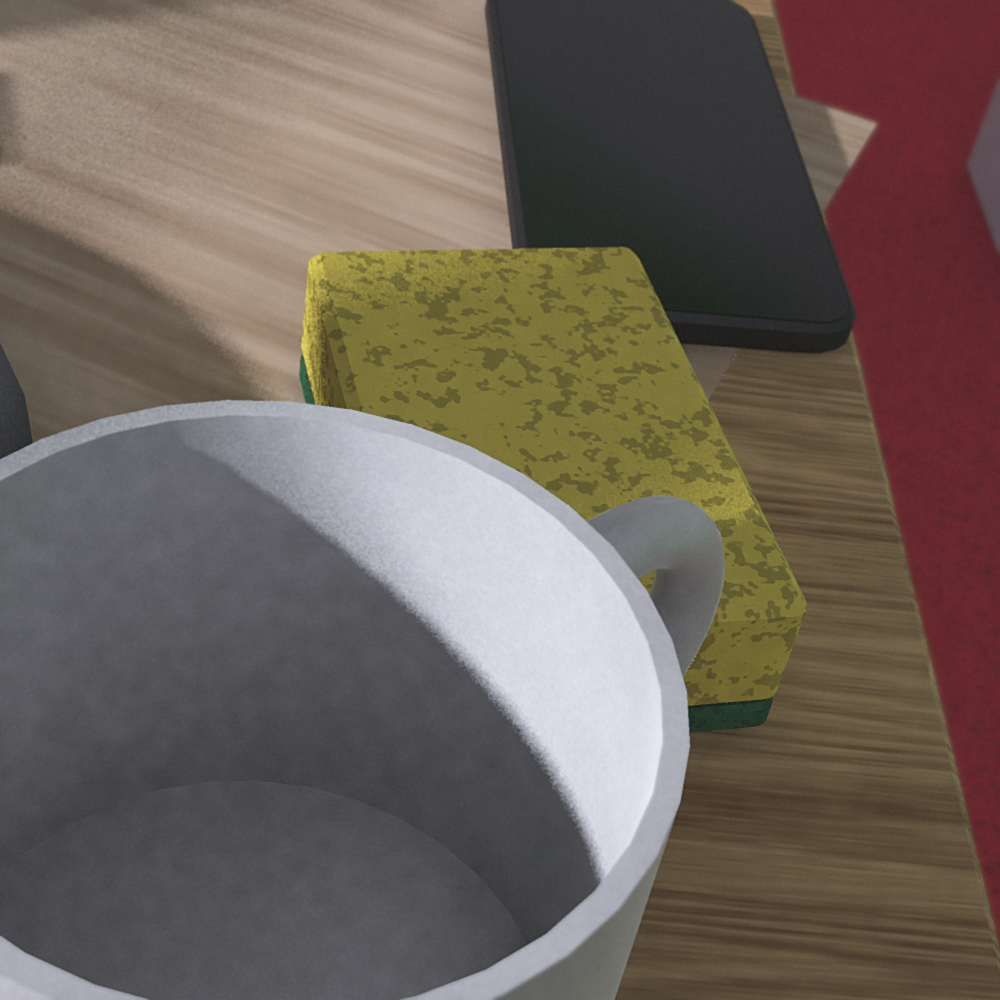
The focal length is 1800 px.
The z-distance from the camera to the mug located at (331, 713) is ten inches.
The z-distance from the camera to the spot at (723, 607) is eleven inches.
The z-distance from the camera to the spot at (789, 43) is eighty-four inches.
The z-distance from the camera to the phone located at (667, 163) is seventeen inches.
